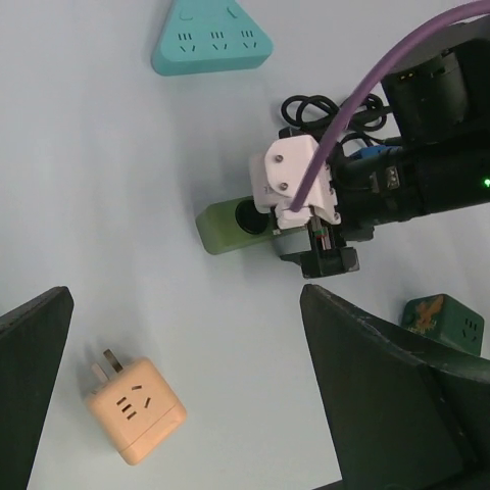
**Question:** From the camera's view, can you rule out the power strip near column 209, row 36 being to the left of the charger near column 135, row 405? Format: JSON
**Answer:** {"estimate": "yes"}

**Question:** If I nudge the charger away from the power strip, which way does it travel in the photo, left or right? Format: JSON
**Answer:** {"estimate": "left"}

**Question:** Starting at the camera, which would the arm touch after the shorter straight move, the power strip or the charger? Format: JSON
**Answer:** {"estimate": "the charger"}

